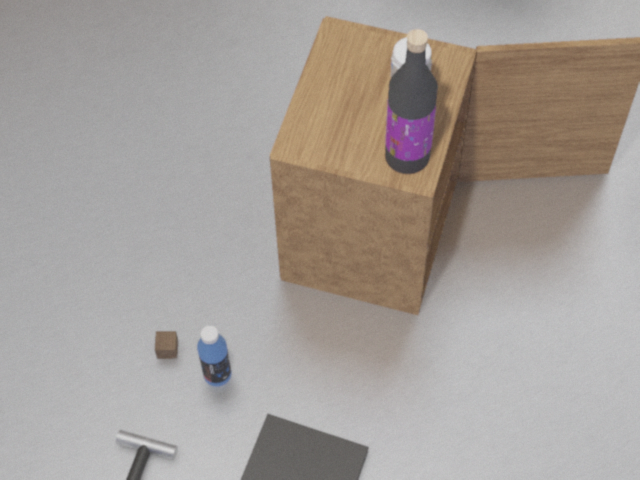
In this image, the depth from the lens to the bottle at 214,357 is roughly 2.17 m.
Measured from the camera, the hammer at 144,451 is 2.18 m away.
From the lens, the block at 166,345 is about 2.27 m away.
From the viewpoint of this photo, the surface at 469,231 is 2.44 m away.
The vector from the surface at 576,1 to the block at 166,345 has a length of 1.23 m.
